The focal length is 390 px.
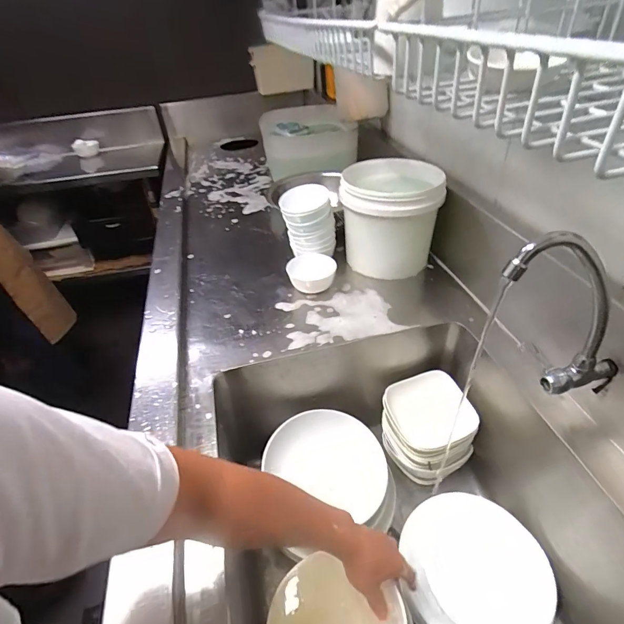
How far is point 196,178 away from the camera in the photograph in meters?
1.44

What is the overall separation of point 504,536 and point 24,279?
63.91 inches

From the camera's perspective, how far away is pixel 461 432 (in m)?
0.69

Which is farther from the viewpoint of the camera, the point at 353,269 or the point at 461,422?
the point at 353,269

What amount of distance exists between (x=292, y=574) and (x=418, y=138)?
1094 mm

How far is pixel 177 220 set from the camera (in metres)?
1.15

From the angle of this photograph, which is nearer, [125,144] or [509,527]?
[509,527]

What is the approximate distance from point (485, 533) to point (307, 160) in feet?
3.43

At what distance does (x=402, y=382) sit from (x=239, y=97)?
146.1 cm

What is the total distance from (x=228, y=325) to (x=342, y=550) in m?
0.45

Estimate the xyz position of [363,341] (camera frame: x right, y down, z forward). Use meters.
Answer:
(0.096, 0.055, 0.726)

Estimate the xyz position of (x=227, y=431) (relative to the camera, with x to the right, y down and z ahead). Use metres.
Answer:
(-0.155, 0.219, 0.705)

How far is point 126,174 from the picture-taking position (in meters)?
1.51

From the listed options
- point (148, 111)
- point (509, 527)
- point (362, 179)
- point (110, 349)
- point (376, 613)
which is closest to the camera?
point (376, 613)

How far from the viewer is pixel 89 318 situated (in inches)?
75.31

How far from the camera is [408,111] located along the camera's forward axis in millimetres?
1032

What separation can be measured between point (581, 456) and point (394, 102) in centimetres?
91.1

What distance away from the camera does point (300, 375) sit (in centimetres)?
73.4

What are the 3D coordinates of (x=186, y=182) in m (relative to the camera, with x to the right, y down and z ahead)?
(-0.459, -0.475, 1.412)

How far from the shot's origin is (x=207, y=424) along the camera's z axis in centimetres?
61.6

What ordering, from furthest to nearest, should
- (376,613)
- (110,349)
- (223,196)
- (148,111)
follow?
(110,349) → (148,111) → (223,196) → (376,613)

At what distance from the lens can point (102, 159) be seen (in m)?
1.71

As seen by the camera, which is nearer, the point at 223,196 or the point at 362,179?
the point at 362,179
